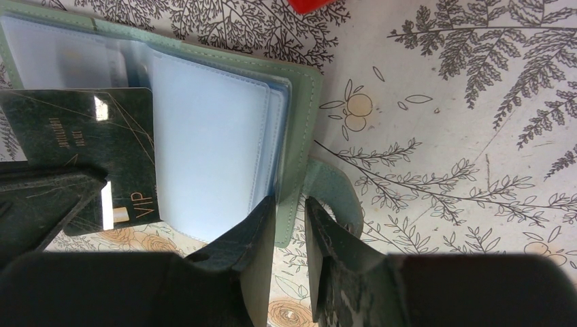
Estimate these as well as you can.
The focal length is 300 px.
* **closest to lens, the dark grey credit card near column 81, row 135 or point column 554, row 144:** point column 554, row 144
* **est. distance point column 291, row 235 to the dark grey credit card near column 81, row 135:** 11.3 cm
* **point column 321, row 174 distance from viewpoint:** 13.7 cm
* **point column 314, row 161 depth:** 13.4 cm
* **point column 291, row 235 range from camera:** 16.6 cm
